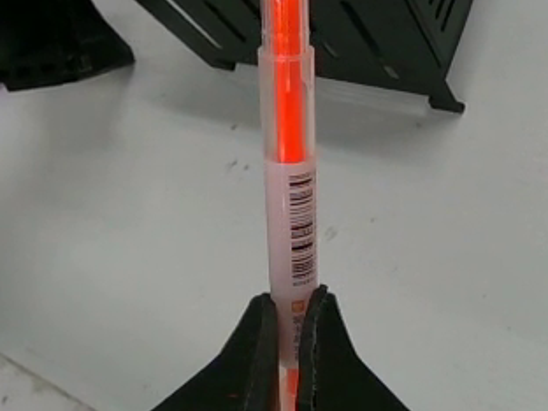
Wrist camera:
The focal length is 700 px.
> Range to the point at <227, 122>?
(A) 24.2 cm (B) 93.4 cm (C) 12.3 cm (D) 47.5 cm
D
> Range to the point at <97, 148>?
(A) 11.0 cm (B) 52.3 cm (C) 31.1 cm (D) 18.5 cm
B
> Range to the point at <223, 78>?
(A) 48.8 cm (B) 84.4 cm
A
